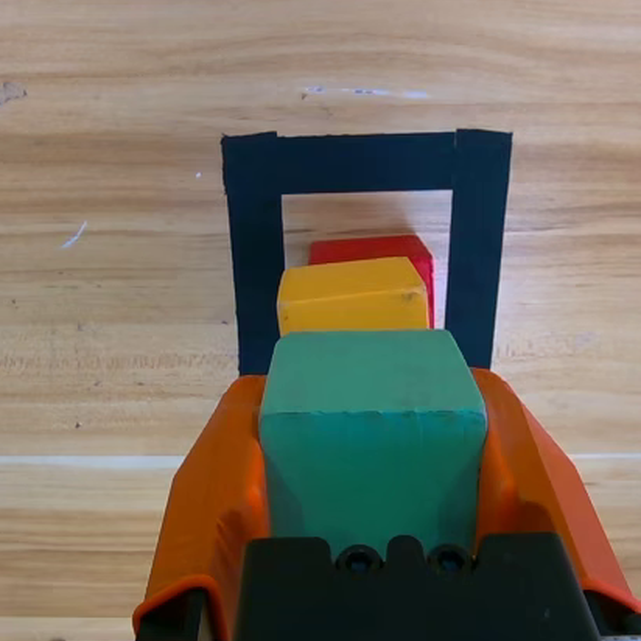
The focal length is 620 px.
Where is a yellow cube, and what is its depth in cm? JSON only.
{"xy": [360, 294], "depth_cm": 16.0}
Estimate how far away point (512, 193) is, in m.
0.222
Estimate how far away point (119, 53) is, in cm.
20.7
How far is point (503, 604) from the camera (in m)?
0.072
